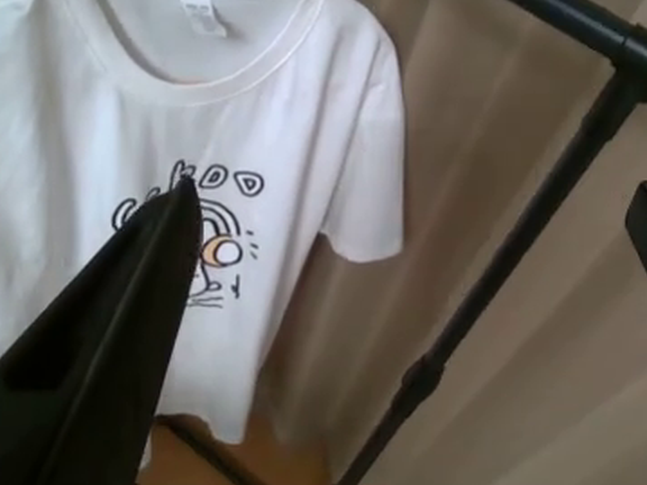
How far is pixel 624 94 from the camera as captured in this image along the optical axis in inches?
11.97

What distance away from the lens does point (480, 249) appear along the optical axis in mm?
706

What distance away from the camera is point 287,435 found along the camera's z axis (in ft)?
4.382

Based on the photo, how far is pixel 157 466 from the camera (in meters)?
1.223

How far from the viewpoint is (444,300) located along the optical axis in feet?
2.633

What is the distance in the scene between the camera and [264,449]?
1.313 metres

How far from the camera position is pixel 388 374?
3.319ft
